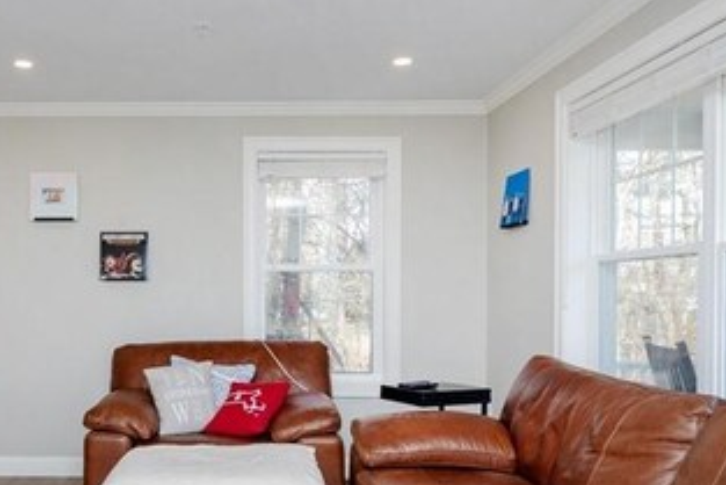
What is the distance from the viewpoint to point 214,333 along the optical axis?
14.0 feet

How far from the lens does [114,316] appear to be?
13.7 feet

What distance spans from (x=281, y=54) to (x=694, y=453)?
2.57 metres

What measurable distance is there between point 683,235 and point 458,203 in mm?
1744

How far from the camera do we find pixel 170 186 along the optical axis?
4275 millimetres

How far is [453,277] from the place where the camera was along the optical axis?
14.7 ft

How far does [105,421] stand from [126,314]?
4.36ft

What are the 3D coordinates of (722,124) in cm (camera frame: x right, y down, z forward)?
(131, -42, 265)

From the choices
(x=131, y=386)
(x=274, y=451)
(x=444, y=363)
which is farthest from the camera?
(x=444, y=363)

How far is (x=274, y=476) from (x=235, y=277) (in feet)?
6.30

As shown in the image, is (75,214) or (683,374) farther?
(75,214)

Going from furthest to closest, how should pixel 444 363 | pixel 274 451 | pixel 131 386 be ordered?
pixel 444 363 → pixel 131 386 → pixel 274 451

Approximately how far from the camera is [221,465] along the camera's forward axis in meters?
2.63

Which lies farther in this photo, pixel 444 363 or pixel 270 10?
pixel 444 363

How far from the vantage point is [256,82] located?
3.91 meters

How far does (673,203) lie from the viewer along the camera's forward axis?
2996 millimetres

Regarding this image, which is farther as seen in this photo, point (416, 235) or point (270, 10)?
point (416, 235)

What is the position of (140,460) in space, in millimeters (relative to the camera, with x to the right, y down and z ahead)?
(-913, 891, 2644)

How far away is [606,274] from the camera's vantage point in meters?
3.49

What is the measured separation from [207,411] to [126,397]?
41 centimetres

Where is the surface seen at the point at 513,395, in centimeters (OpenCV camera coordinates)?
(64, 67, 297)

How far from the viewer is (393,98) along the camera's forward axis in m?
4.35

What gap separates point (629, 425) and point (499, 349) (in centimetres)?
207
